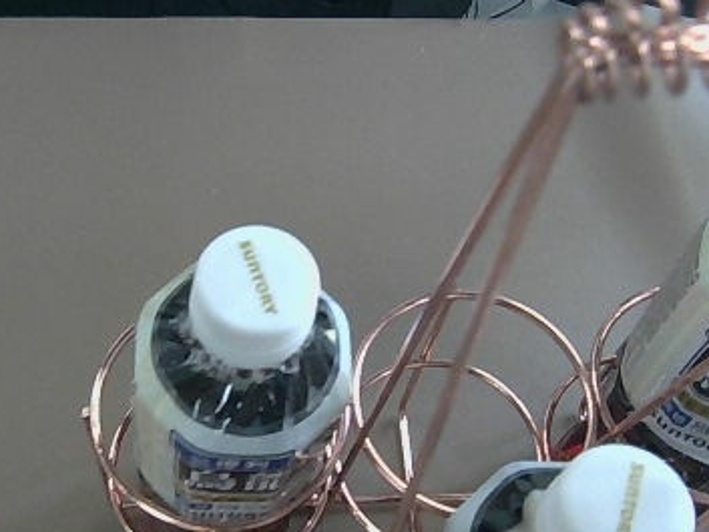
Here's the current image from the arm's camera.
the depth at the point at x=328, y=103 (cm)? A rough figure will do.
Roughly 53 cm.

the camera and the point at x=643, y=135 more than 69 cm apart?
No.

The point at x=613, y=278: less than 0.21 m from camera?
No.

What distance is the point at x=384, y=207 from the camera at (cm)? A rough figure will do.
Roughly 49 cm.

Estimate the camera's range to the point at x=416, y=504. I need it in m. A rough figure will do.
Roughly 0.40 m.

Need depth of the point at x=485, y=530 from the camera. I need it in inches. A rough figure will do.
Roughly 9 in.

